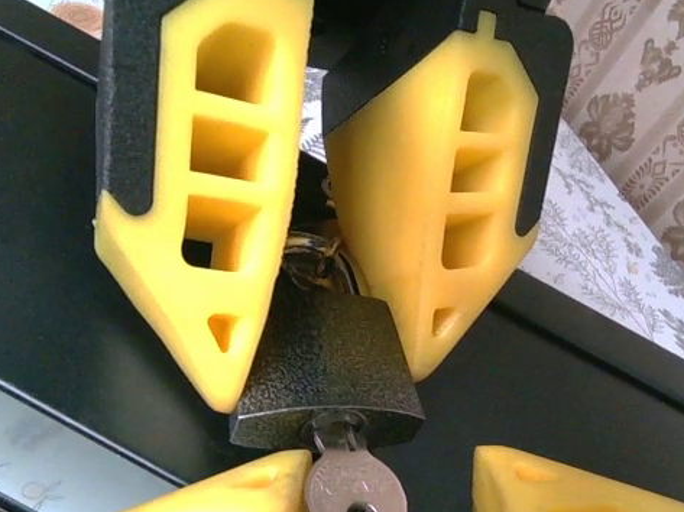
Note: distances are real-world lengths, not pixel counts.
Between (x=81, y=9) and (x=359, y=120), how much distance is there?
421 mm

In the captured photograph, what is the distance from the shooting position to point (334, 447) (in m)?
0.088

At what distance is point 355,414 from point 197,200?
0.041 metres

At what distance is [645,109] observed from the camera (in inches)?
19.80

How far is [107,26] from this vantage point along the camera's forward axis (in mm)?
73

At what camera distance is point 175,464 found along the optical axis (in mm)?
104

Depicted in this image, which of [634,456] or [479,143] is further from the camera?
[634,456]

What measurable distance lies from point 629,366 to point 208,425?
0.101m

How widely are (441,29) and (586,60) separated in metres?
0.543

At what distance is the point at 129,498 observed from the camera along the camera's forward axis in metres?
0.112

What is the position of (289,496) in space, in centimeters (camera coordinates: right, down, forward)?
(-0.7, 3.2, 7.5)

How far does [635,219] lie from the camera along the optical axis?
1.620ft

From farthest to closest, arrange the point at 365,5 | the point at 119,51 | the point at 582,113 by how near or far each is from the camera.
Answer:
the point at 582,113 > the point at 365,5 > the point at 119,51

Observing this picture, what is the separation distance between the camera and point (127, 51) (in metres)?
0.073

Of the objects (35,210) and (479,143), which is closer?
(479,143)

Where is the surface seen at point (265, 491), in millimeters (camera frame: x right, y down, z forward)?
(-10, 32, 77)

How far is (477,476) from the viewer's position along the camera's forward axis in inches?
3.39

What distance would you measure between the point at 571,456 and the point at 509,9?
93 millimetres

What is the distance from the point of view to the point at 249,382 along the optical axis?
8.9 cm

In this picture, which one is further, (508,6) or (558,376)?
(558,376)

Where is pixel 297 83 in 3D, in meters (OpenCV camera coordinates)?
(-0.006, -0.025, 0.082)

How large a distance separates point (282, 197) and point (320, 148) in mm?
345

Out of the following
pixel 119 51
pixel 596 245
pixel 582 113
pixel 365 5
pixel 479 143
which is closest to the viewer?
pixel 119 51
